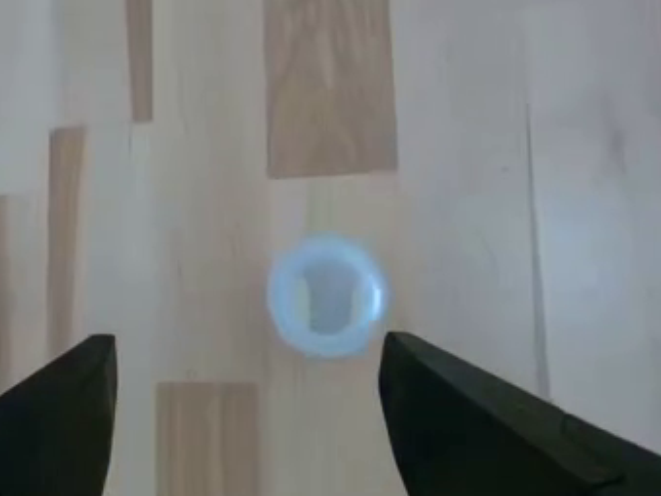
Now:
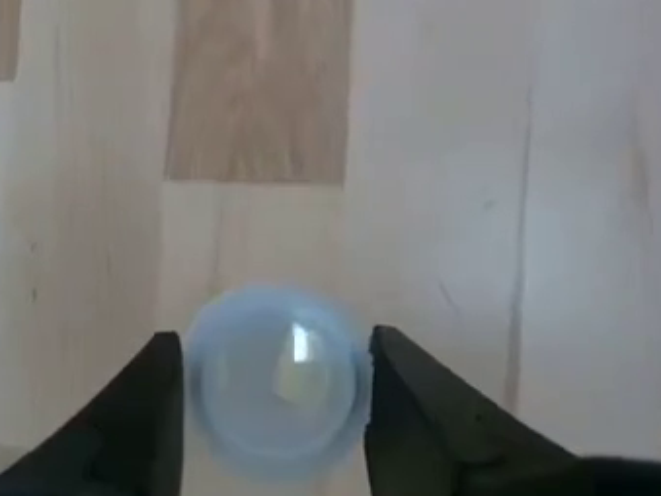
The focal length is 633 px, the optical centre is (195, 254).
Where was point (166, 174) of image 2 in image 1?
[269, 175]
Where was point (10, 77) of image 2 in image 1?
[148, 119]
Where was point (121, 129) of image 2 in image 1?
[233, 148]
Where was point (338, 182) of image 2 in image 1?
[393, 168]
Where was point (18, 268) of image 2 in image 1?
[166, 253]
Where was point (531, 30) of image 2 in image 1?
[522, 48]
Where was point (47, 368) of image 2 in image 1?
[193, 323]
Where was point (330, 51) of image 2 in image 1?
[378, 78]
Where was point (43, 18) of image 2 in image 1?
[169, 76]
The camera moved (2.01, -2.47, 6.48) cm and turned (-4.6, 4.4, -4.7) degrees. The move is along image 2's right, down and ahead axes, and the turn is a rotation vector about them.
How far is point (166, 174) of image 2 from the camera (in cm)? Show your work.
In image 1: (269, 175)
Lens distortion: small
With the camera's turn undone = (269, 175) rotated by (4.6, -4.4, 4.7) degrees = (229, 128)
Disparity in x = 229 - 166 = 63 px
Pixels from centre = 229 - 195 = 34 px
Depth = (focal length * move right - pixels from centre * move ahead) / disparity = (633 * 2.01 - 34 * 6.48) / 63 = (1272.33 - 220.32) / 63 = 1052.01 / 63 = 16.7 cm
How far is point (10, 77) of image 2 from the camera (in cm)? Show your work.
In image 1: (148, 119)
Lens distortion: small
With the camera's turn undone = (148, 119) rotated by (4.6, -4.4, 4.7) degrees = (111, 58)
Disparity in x = 111 - 10 = 101 px
Pixels from centre = 111 - 195 = -84 px
Depth = (focal length * move right - pixels from centre * move ahead) / disparity = (633 * 2.01 - (-84) * 6.48) / 101 = (1272.33 - (-544.32)) / 101 = 1816.65 / 101 = 18.0 cm
